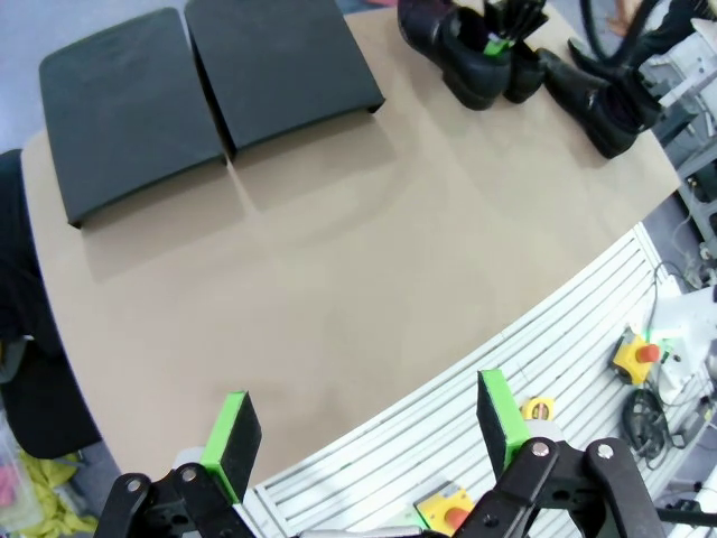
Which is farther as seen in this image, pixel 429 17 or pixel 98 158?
pixel 429 17

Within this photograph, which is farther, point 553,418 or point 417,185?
point 553,418

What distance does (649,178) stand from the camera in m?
0.71

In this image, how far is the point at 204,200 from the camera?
497 mm

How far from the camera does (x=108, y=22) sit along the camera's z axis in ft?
4.99

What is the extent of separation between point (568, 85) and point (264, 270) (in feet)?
2.14

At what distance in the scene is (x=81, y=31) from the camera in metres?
1.48

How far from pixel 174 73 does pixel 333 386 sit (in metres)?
0.44

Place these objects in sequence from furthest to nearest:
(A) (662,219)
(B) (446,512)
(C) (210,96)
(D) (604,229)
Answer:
(A) (662,219) > (D) (604,229) > (B) (446,512) > (C) (210,96)

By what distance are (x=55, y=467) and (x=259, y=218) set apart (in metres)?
1.28

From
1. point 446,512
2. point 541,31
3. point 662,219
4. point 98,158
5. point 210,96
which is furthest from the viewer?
point 662,219

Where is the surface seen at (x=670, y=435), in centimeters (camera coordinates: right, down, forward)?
(70.7, 36.6, 68.7)

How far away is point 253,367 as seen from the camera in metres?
0.46

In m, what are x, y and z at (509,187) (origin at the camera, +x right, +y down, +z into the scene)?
(0.233, -0.138, 0.604)

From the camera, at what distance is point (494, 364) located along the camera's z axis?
0.67 m

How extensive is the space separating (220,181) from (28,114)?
5.670 feet

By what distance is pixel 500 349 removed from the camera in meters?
0.68

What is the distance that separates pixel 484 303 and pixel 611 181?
40.3 centimetres

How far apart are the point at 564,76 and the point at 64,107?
0.84m

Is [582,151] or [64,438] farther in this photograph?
[64,438]

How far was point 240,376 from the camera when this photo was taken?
1.482 ft

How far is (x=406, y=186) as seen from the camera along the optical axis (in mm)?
563

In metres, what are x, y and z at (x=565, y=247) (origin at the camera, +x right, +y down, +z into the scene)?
(0.328, -0.045, 0.599)
